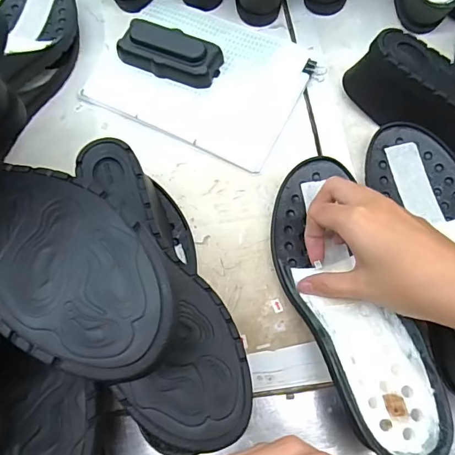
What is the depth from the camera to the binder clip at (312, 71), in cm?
46.9
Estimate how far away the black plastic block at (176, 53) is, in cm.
46.1
